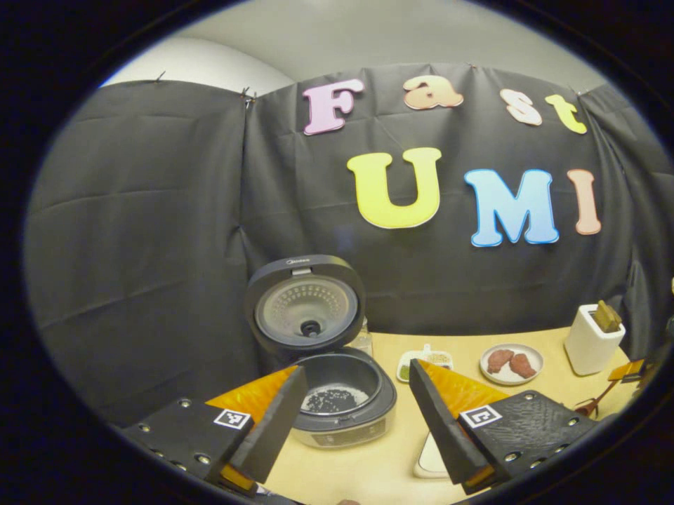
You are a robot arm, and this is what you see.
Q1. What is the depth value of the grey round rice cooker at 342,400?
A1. 16.5 inches

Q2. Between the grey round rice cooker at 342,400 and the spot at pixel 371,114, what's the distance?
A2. 43.9 inches

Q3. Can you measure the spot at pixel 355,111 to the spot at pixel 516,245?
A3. 35.3 inches

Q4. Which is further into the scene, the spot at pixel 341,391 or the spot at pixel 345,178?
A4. The spot at pixel 345,178

